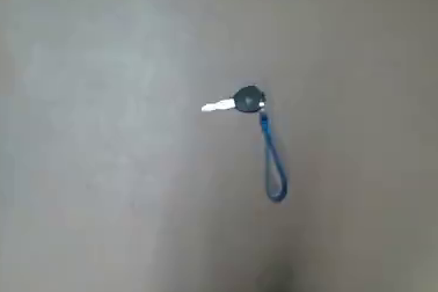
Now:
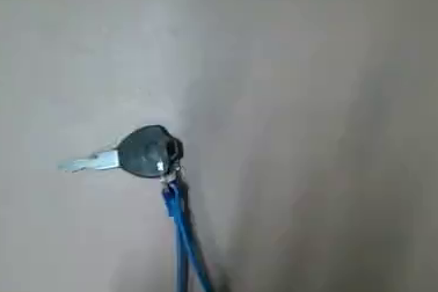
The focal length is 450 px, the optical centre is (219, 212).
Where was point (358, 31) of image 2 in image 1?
[347, 36]
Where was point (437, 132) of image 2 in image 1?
[386, 85]
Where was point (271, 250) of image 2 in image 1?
[308, 147]
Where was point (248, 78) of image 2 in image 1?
[295, 61]
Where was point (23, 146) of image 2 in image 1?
[185, 98]
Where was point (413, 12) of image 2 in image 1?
[372, 26]
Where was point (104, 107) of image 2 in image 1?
[225, 77]
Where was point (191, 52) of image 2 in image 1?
[267, 49]
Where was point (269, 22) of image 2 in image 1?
[304, 33]
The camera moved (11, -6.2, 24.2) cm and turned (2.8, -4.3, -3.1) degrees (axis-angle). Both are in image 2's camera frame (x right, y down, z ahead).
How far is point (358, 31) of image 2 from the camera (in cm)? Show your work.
Same point in image 1: (347, 36)
Lens distortion: small
Corrected for the turn = (347, 36) rotated by (-2.8, 4.3, 3.1) degrees = (391, 65)
Shift in y = 65 - 31 = 34 px
Pixels from centre = 65 - 212 = -147 px
Depth = (focal length * move down - pixels from centre * move ahead) / shift = (450 * (-6.2) - (-147) * 24.2) / 34 = (-2790 - (-3557.4)) / 34 = 767.4 / 34 = 22.6 cm
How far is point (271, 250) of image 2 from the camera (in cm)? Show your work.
Same point in image 1: (308, 147)
Lens distortion: small
Corrected for the turn = (308, 147) rotated by (-2.8, 4.3, 3.1) degrees = (346, 174)
Shift in y = 174 - 250 = -76 px
Pixels from centre = 174 - 212 = -38 px
Depth = (focal length * move down - pixels from centre * move ahead) / shift = (450 * (-6.2) - (-38) * 24.2) / (-76) = (-2790 - (-919.6)) / (-76) = -1870.4 / (-76) = 24.6 cm
